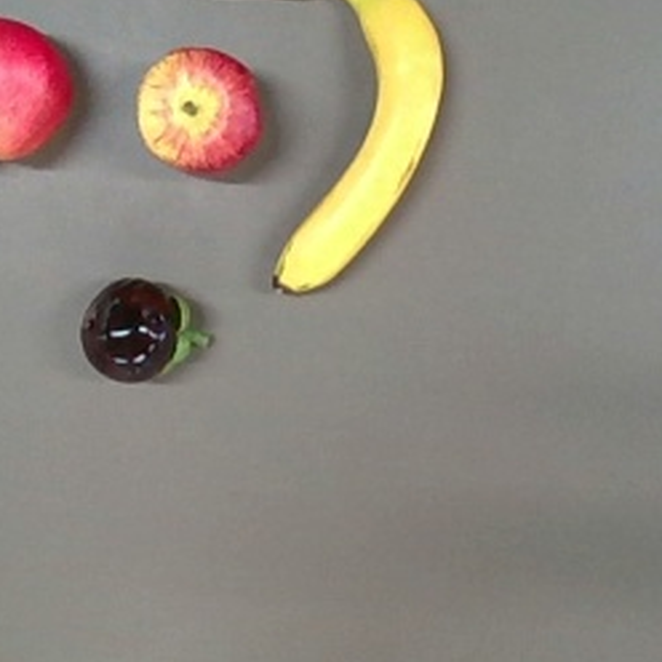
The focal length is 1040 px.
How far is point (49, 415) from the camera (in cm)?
66.1
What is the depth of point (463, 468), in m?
0.65
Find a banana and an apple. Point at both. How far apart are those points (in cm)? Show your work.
Banana: pixel (329, 238), depth ≈ 60.1 cm
Apple: pixel (201, 105), depth ≈ 56.4 cm
Gap in the image plane ≈ 9.8 cm
Depth gap = 60.1 − 56.4 = 3.7 cm
Distance = √(gap in the image plane² + depth gap²) = √(9.8² + 3.7²) = 10.5 cm
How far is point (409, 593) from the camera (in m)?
0.67
